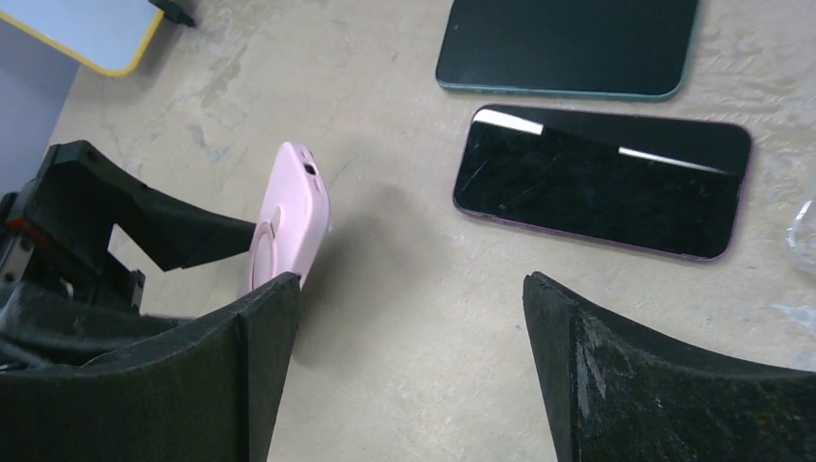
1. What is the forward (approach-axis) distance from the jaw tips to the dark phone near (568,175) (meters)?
Something like 0.091 m.
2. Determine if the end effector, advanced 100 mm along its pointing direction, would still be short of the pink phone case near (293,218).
no
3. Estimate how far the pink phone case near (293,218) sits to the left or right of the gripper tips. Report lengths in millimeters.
63 mm to the left, roughly.
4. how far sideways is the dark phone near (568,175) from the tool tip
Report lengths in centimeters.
Around 8.7 cm to the right.
